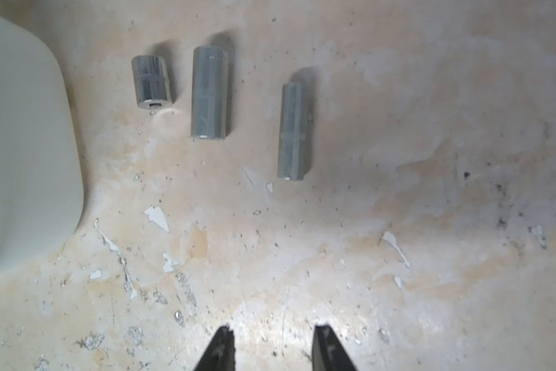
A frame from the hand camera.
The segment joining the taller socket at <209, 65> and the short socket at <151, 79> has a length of 1.4 inches.
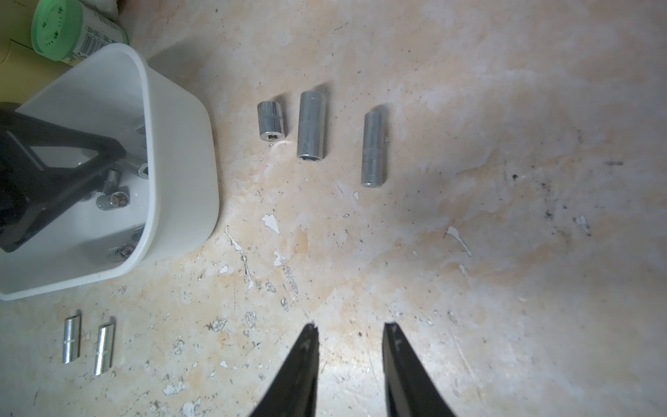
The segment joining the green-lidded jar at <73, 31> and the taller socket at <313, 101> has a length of 10.8 inches.
